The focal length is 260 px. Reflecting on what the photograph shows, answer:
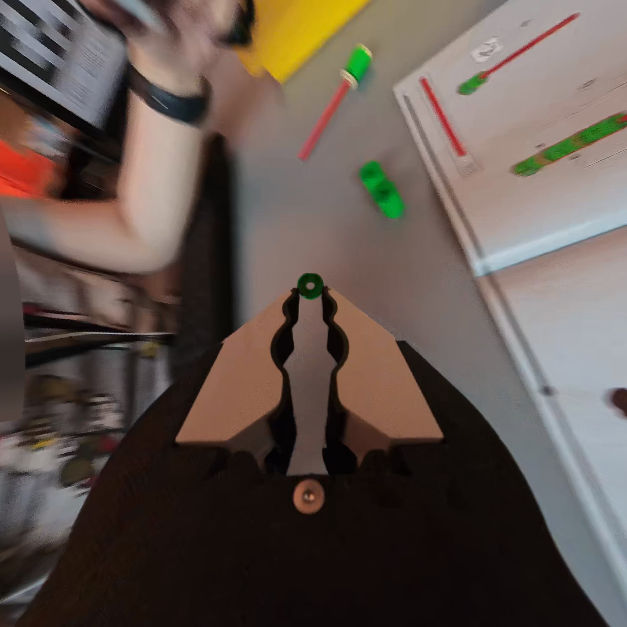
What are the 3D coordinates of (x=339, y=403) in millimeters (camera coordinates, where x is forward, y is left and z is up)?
(73, -7, -25)

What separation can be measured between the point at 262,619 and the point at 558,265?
7.09 inches

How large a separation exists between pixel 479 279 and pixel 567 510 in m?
0.114

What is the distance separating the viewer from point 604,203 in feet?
0.415

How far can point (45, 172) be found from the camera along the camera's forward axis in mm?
1897

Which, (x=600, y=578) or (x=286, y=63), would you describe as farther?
(x=286, y=63)

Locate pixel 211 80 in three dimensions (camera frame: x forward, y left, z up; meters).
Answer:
(0.483, 0.187, 0.428)

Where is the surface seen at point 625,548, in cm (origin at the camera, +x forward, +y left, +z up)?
(10.2, -12.1, -9.2)

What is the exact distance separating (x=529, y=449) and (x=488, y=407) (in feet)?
0.076

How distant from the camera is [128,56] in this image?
1.922 ft

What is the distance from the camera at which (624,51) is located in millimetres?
142

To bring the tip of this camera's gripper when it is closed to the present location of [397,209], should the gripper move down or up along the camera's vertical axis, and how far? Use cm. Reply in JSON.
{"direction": "up", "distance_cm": 6.3}

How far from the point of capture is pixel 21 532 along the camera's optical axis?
8.74 inches

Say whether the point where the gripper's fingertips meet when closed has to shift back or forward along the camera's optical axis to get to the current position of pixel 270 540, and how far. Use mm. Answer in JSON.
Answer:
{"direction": "back", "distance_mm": 108}

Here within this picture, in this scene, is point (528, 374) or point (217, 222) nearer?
point (528, 374)

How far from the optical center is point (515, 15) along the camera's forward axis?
7.28 inches

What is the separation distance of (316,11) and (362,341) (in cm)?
38.3

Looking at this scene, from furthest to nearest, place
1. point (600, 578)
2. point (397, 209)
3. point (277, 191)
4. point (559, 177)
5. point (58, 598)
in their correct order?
point (277, 191) > point (397, 209) > point (559, 177) > point (600, 578) > point (58, 598)

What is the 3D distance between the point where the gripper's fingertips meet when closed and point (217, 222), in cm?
20.9

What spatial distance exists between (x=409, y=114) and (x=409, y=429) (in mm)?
249

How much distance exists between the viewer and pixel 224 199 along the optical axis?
1.052 feet

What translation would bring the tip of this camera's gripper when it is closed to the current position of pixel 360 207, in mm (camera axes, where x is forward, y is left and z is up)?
(68, -41, 76)

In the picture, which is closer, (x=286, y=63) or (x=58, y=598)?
(x=58, y=598)

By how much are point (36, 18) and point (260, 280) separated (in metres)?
0.722

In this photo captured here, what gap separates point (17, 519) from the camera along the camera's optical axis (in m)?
0.221

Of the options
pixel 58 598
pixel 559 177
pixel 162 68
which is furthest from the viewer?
pixel 162 68

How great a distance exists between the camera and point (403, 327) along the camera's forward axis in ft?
0.576
